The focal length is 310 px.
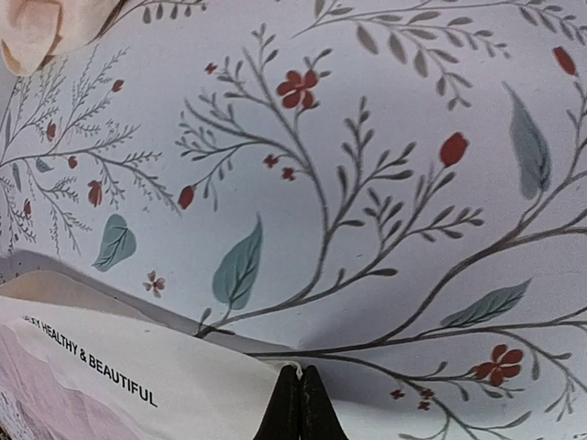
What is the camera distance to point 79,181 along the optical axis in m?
0.120

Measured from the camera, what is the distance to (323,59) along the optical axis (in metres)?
0.084

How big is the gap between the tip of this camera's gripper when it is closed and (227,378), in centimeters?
3.9

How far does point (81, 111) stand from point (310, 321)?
13.5cm

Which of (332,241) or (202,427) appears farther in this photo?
(202,427)

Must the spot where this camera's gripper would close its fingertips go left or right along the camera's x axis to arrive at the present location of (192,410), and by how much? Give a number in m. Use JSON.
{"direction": "left", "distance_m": 0.048}

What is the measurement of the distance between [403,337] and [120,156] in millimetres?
121

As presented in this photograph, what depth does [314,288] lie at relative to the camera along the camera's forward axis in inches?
3.61

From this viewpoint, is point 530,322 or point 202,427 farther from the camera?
point 202,427

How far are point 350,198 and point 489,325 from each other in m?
0.057

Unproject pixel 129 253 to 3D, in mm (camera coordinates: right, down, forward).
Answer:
(-66, 14, 113)

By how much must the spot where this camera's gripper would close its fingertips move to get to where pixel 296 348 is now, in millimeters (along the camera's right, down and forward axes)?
(-1, -10, 2)

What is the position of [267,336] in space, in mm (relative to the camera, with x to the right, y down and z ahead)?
(-9, 39, 98)

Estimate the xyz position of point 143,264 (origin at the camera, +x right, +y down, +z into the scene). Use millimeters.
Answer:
(-59, 18, 111)

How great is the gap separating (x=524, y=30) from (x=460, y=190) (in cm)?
5.6

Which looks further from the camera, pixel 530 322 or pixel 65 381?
pixel 65 381

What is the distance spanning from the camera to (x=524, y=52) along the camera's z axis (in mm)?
66

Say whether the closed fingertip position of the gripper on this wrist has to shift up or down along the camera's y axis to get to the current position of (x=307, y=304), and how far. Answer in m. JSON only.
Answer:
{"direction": "up", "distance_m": 0.026}

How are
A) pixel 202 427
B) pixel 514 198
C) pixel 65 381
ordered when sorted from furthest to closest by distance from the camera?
pixel 65 381 → pixel 202 427 → pixel 514 198

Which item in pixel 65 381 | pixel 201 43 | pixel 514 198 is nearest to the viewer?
pixel 514 198

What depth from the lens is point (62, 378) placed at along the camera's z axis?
156 mm

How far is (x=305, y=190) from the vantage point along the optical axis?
8.9 centimetres

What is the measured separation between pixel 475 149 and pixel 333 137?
4.0 centimetres

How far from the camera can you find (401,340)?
0.279ft

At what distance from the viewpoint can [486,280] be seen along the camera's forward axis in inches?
3.00

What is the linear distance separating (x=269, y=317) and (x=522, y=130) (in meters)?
0.096

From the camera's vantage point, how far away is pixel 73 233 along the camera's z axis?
0.410ft
